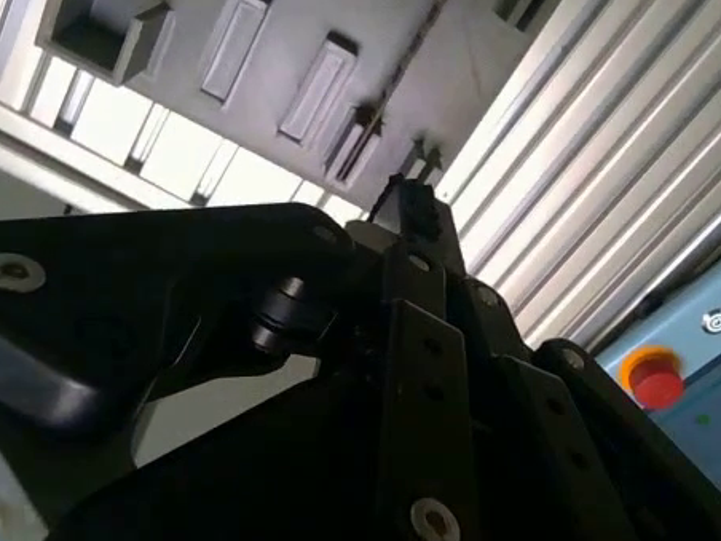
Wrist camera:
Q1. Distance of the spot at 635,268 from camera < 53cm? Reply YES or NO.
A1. YES

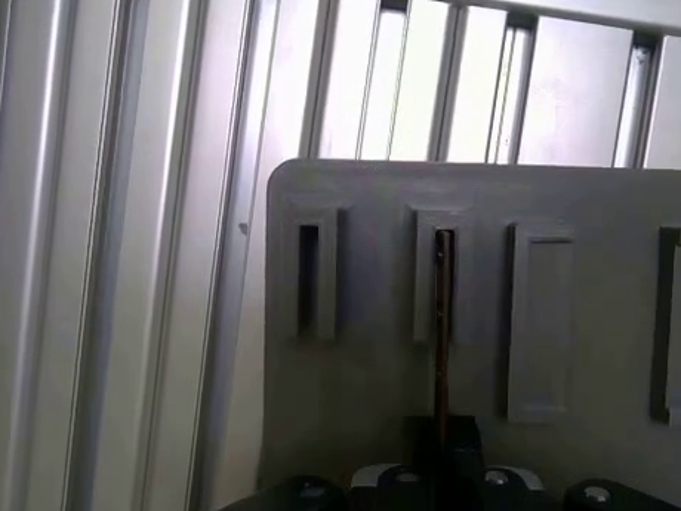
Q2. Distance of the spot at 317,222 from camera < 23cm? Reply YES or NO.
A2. YES

